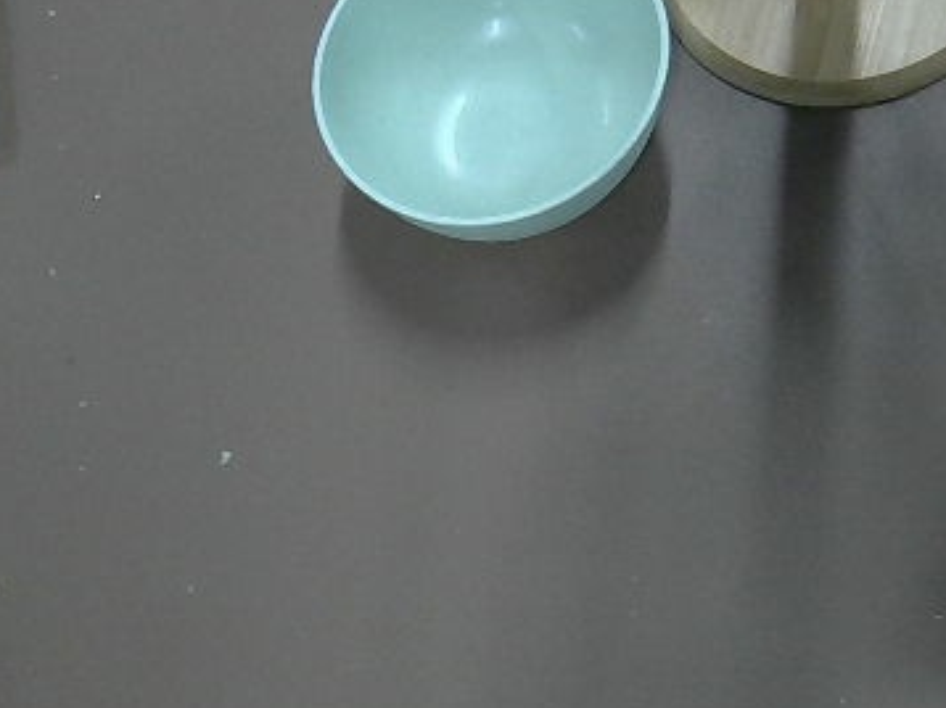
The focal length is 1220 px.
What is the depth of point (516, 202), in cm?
48.2
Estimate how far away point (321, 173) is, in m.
0.52
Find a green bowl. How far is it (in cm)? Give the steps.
Position in the image: (492, 62)
Edge pixels: (315, 72), (664, 72)
Size in the image = 664 - 315 = 349 px
Real size ≈ 13.2 cm
Distance from the camera = focal length * real size / size in the image = 1220 * 13.2 / 349 = 46.1 cm
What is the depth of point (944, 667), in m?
0.42
